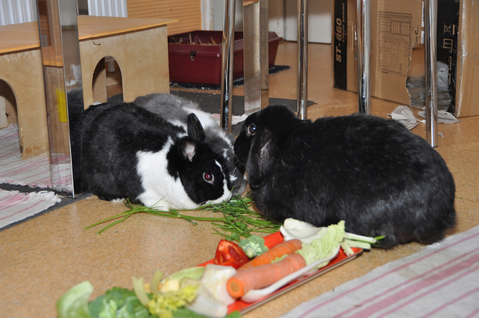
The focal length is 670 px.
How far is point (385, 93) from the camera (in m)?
1.68
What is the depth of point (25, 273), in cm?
97.1
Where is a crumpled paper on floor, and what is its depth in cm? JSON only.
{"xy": [441, 117], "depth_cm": 150.0}
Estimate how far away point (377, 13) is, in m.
1.64
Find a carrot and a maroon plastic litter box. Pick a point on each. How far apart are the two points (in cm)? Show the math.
Carrot: at (263, 275), depth: about 89.2 cm
Maroon plastic litter box: at (207, 56), depth: about 185.5 cm
Gap in the image plane: about 45.3 cm
Depth gap = 185.5 - 89.2 = 96.3 cm
Straight-line distance = sqrt(gap in the image plane^2 + depth gap^2) = sqrt(45.3^2 + 96.3^2) = 106.4 cm
